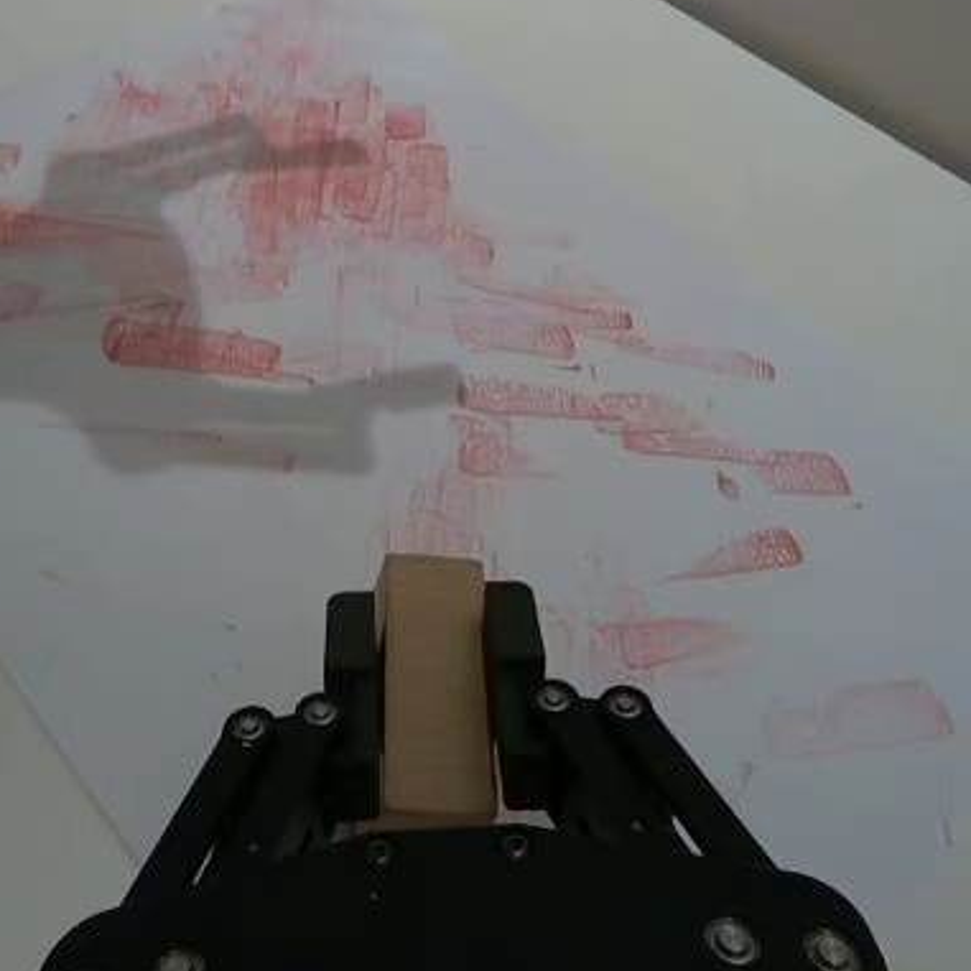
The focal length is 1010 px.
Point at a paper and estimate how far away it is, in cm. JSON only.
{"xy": [210, 317], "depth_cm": 27.1}
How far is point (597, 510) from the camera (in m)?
0.248
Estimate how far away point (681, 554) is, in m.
0.242
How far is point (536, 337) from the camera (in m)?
0.273
